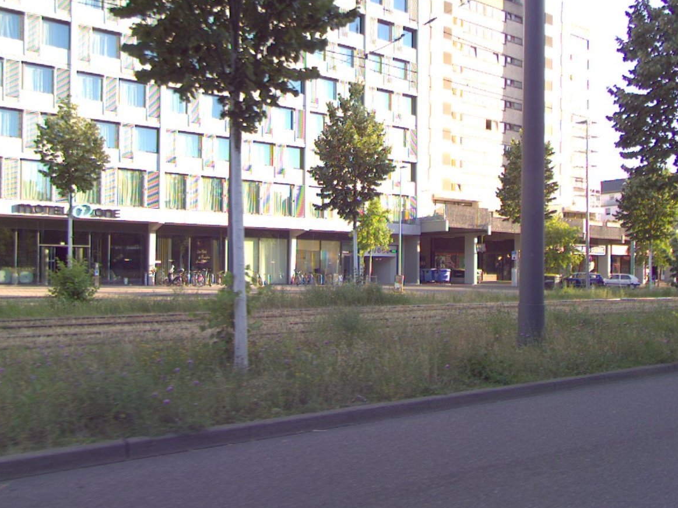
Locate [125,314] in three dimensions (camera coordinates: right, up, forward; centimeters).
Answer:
(-495, -135, 1291)

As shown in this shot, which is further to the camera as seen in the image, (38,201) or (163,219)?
(163,219)

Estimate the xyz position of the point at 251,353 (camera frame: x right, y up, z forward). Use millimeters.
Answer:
(-1021, -1105, 6560)

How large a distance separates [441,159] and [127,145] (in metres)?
39.3

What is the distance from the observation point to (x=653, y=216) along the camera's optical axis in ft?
107

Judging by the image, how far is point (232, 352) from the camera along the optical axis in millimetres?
6232

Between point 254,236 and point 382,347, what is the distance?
1835 inches

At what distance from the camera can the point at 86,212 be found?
3471 centimetres

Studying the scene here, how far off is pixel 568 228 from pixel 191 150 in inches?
1301

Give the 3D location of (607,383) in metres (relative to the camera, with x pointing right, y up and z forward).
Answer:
(3.25, -1.52, 7.34)

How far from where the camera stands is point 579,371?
7.36 m

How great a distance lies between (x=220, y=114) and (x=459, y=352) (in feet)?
13.0

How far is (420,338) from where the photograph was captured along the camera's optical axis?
8.29 m

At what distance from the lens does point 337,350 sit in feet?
24.1

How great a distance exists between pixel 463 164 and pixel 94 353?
68262 mm

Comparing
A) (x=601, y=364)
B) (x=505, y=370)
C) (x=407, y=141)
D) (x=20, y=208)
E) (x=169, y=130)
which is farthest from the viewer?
(x=407, y=141)

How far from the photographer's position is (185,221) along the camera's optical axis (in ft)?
134

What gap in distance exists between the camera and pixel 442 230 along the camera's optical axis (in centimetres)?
5875

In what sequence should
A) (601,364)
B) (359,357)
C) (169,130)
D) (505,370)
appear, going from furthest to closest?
(169,130)
(601,364)
(505,370)
(359,357)

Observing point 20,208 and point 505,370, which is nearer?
point 505,370

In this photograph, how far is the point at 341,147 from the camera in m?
20.9

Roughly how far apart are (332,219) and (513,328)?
1452 inches

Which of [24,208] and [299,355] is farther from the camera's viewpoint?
[24,208]
